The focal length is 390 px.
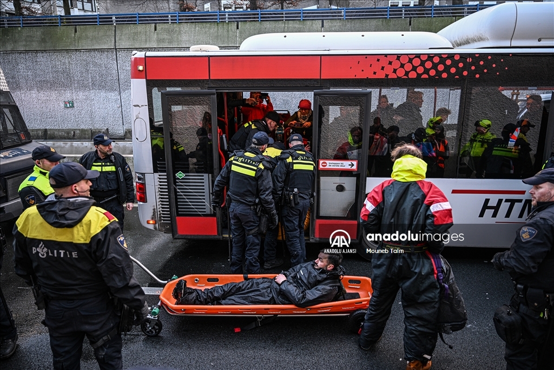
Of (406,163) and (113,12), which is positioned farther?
(113,12)

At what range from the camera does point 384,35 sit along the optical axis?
5199 mm

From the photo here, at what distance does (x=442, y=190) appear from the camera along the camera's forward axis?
5121 millimetres

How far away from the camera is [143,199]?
552cm

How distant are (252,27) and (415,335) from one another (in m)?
13.9

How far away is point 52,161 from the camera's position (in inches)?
169

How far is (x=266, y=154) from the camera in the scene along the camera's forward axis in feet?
17.2

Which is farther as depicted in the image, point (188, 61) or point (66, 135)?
point (66, 135)

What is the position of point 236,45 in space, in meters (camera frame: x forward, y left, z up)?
(15.02, 1.56, 5.40)

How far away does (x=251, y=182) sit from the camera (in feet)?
15.3

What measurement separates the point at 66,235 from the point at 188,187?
2.87m

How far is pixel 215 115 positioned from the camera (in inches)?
202

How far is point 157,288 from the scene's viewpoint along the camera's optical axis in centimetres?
489

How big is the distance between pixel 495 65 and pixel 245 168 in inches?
130

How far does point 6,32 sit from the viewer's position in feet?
51.2

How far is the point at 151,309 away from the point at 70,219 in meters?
1.95

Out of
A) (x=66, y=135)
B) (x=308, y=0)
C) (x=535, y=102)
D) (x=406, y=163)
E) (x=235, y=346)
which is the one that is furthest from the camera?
(x=308, y=0)

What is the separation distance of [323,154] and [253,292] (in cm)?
208

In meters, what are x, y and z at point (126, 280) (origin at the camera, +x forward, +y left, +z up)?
(2.61, 1.01, -0.64)

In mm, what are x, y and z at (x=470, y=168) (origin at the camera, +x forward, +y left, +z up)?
(5043, -2521, 211)

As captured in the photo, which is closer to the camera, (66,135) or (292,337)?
(292,337)

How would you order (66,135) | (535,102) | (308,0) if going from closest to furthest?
(535,102)
(66,135)
(308,0)

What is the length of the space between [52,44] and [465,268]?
16709mm
